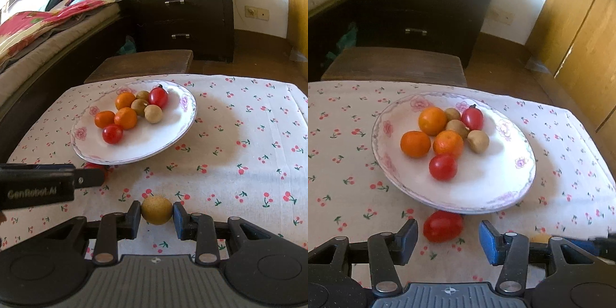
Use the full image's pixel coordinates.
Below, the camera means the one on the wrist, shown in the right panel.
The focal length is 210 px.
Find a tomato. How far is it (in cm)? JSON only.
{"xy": [443, 225], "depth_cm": 17.5}
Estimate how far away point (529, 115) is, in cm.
35.7
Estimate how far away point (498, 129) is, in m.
0.280
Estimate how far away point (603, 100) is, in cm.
66.0
